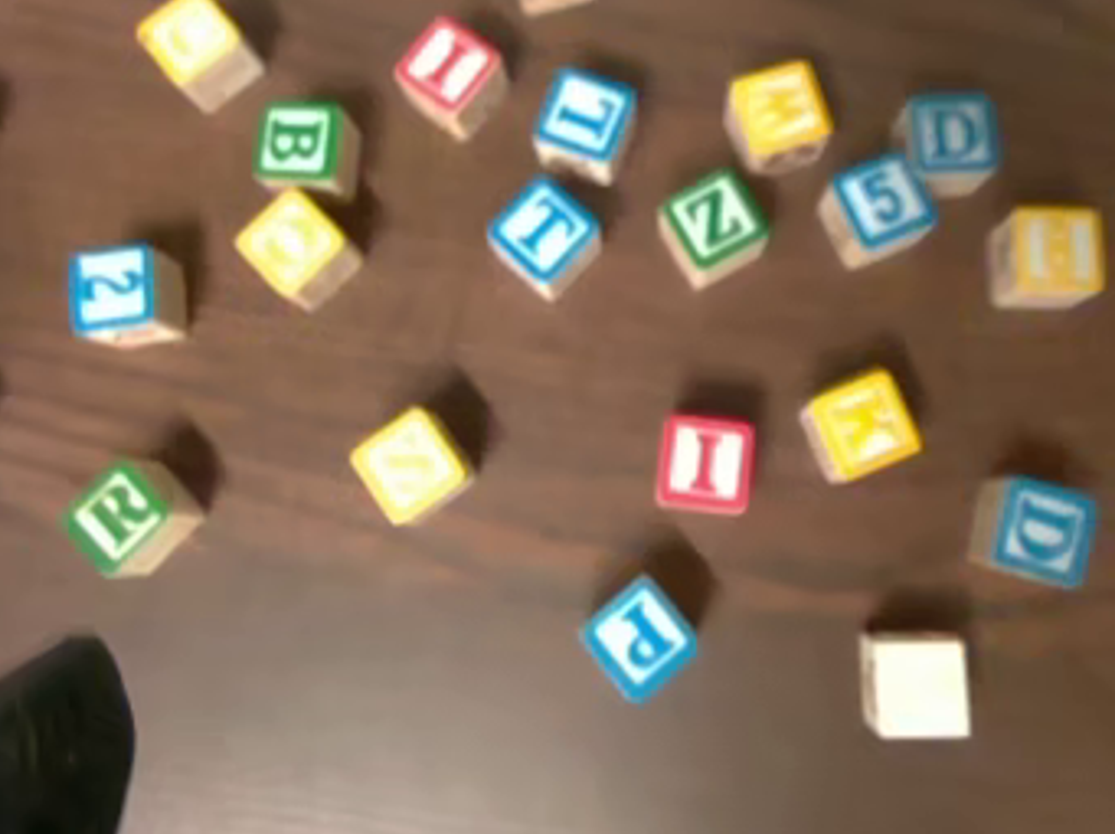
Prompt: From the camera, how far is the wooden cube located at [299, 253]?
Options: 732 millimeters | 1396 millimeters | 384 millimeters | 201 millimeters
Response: 384 millimeters

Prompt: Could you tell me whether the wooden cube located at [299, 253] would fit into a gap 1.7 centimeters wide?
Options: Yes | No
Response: No

